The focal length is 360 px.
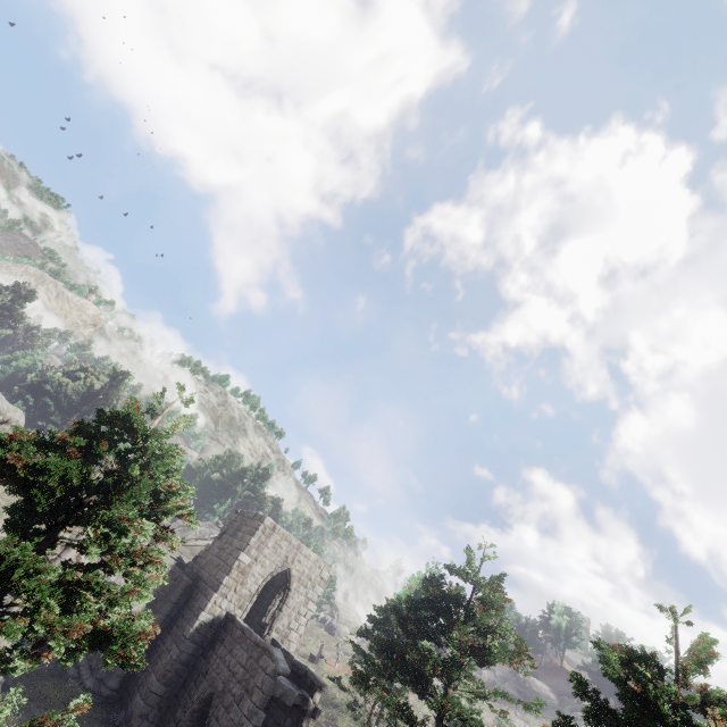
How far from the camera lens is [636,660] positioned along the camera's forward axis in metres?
7.12

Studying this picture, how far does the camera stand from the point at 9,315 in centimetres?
4772

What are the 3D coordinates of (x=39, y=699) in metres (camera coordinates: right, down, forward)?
(-12.93, 13.38, 14.49)

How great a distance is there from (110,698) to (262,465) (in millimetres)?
39958

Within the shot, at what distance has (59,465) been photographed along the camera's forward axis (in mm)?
7035

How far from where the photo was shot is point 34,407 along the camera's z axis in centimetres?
3722

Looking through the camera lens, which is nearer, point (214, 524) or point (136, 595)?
point (136, 595)

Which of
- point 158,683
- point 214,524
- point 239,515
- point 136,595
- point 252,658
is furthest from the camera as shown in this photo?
point 214,524

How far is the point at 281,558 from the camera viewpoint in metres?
20.6

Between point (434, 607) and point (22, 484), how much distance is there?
15.1 metres

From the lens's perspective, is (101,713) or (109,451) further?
(101,713)

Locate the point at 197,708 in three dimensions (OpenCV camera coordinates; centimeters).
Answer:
(-687, 1424, 1502)

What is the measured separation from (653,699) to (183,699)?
18248mm

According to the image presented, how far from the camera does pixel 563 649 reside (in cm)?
7381

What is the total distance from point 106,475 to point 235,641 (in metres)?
13.0

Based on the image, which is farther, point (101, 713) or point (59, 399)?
point (59, 399)

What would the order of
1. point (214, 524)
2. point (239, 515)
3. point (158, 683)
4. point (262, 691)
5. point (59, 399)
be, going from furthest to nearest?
point (59, 399) > point (214, 524) > point (239, 515) > point (158, 683) > point (262, 691)

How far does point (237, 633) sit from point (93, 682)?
22.6 ft

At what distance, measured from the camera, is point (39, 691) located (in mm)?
15227

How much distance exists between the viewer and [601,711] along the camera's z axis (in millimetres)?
6688

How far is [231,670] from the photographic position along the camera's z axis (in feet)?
50.0

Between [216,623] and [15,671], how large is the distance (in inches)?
482

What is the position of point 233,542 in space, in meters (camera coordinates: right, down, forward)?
(-7.45, 10.25, 20.83)
